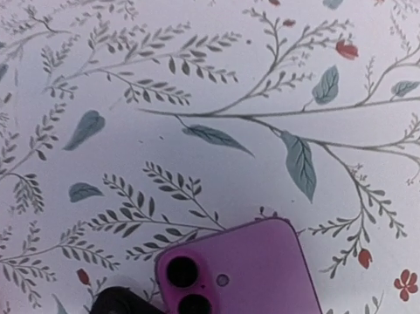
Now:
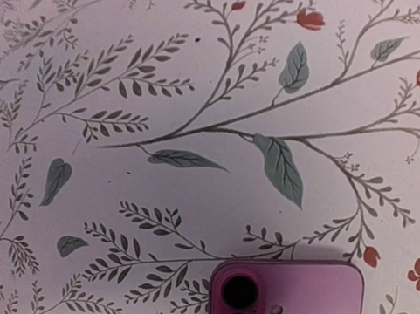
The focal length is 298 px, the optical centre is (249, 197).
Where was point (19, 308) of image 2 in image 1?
[8, 245]
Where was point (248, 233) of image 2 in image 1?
[260, 214]
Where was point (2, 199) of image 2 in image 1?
[22, 136]
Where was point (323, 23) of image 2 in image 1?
[357, 55]
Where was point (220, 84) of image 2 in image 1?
[261, 82]
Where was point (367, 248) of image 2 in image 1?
[362, 249]
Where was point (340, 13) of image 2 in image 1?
[372, 50]
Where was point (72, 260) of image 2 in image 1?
[82, 207]
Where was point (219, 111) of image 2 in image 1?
[256, 104]
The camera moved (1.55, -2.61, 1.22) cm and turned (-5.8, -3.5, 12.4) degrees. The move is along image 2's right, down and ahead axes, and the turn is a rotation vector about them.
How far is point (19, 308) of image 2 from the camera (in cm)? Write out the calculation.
Same point in image 1: (8, 245)
Lens distortion: too large to triangulate
Depth by eye ~ 14.7 cm
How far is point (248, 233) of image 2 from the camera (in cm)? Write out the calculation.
Same point in image 1: (260, 214)
Lens distortion: small
Corrected for the turn = (260, 214) rotated by (5.8, 3.5, -12.4) degrees = (278, 179)
Disparity in y = 179 - 233 = -54 px
Pixels from centre = 179 - 197 = -18 px
Depth = (focal length * move down - pixels from centre * move ahead) / disparity = (298 * (-2.61) - (-18) * 1.22) / (-54) = (-777.78 - (-21.96)) / (-54) = -755.82 / (-54) = 14.0 cm
